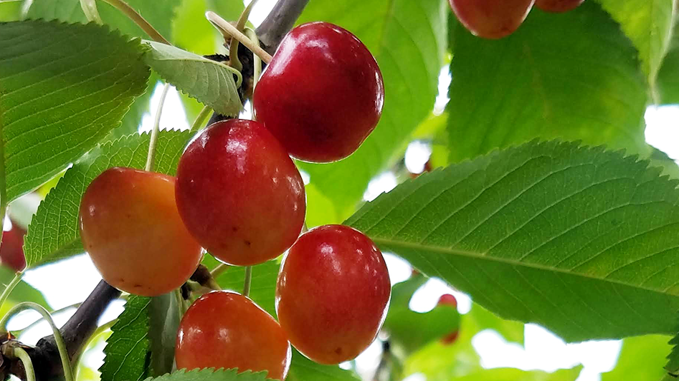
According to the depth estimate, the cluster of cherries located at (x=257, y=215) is 167 mm from the camera.
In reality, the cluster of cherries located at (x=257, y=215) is 50 mm wide.
